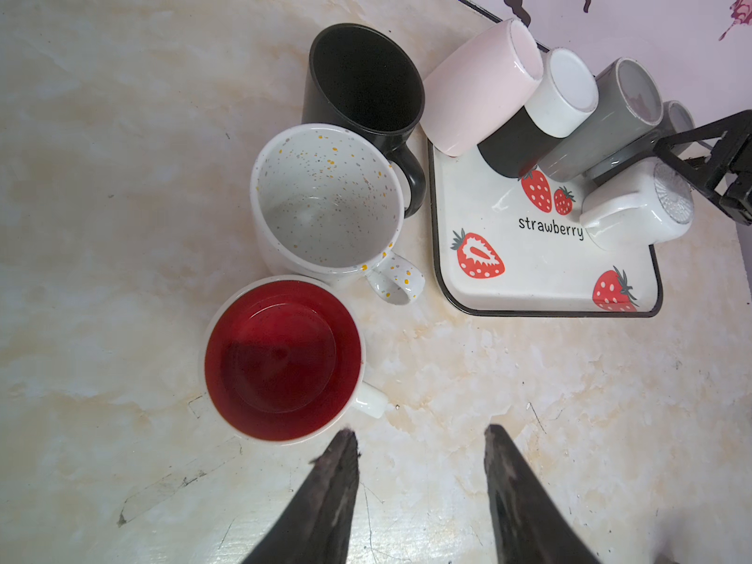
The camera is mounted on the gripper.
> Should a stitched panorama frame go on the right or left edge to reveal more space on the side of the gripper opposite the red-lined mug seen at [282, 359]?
right
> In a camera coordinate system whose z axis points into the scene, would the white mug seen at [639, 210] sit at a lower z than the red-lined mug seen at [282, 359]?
no
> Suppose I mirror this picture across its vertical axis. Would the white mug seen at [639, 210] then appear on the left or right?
left
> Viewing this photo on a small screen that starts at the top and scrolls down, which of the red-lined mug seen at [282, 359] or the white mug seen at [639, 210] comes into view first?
the white mug
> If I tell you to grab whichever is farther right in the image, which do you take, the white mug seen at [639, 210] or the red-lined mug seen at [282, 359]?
the white mug
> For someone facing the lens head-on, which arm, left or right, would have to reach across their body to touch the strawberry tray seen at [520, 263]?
right
